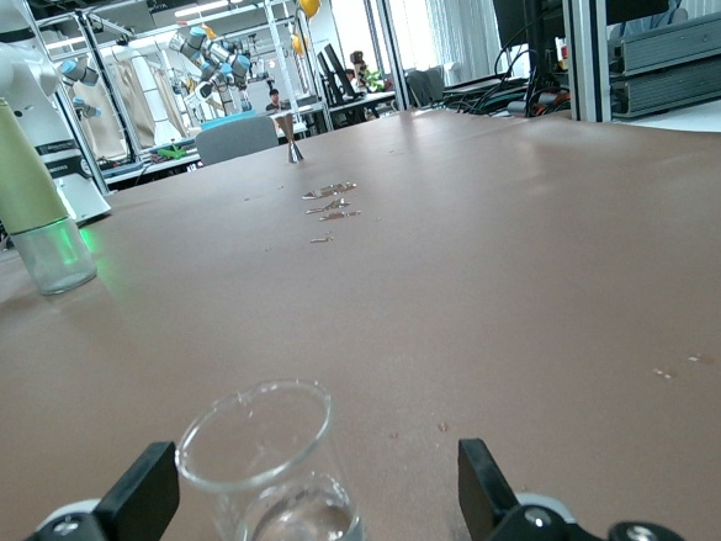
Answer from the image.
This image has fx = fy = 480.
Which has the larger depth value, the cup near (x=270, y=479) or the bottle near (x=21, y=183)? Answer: bottle
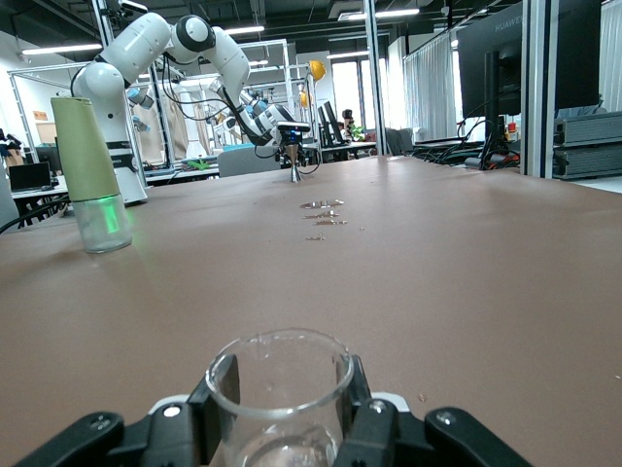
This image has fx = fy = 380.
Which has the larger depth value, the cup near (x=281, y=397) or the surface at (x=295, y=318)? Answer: surface at (x=295, y=318)
